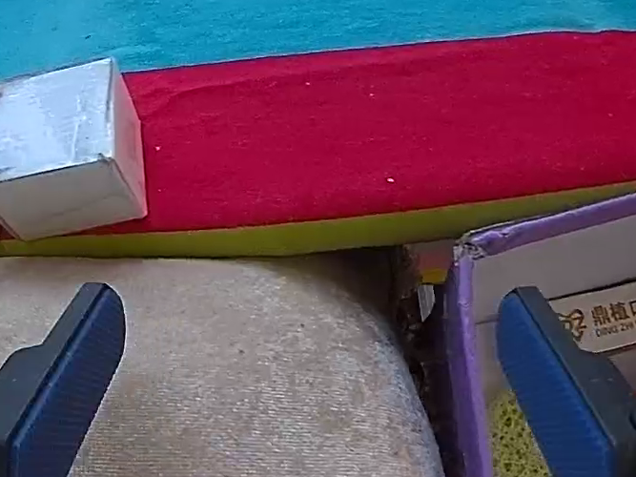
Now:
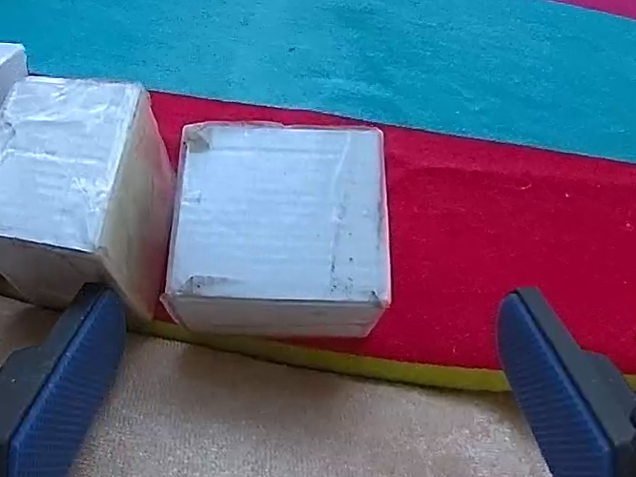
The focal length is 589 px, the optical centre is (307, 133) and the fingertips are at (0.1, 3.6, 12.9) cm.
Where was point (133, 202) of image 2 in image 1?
out of view
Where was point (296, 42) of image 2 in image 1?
[90, 31]
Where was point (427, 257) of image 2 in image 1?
[191, 151]
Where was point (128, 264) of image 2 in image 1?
out of view
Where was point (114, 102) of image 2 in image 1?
out of view
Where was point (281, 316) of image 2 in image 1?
[58, 196]
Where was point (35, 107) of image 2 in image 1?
out of view
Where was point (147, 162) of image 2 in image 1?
out of view
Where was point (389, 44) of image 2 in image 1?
[158, 13]
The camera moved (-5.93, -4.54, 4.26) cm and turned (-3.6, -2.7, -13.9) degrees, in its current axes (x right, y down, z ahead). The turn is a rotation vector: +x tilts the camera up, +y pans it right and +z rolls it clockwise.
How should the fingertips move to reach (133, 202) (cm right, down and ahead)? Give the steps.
In image 1: out of view, so can't triangulate
Estimated depth ≈ 11.8 cm
Right of the camera = (x − centre x) × depth ÷ focal length = (133 − 307) × 11.8 ÷ 589 = -3.5 cm
Down from the camera = (y − centre y) × depth ÷ focal length = (202 − 133) × 11.8 ÷ 589 = 1.4 cm
From the fingertips = (right, down, depth) − fingertips = (-3.5, 1.4, 11.8) − (0.1, 3.6, 12.9) = (-3.6, -2.2, -1.1) cm
Between the fingers? no
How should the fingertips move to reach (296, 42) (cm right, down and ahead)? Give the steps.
In image 1: (90, 31)
Lens distortion: too large to triangulate
Estimated depth ≈ 18.1 cm
Right of the camera = (x − centre x) × depth ÷ focal length = (296 − 307) × 18.1 ÷ 589 = -0.3 cm
Down from the camera = (y − centre y) × depth ÷ focal length = (42 − 133) × 18.1 ÷ 589 = -2.8 cm
From the fingertips = (right, down, depth) − fingertips = (-0.3, -2.8, 18.1) − (0.1, 3.6, 12.9) = (-0.4, -6.4, 5.2) cm
Between the fingers? no
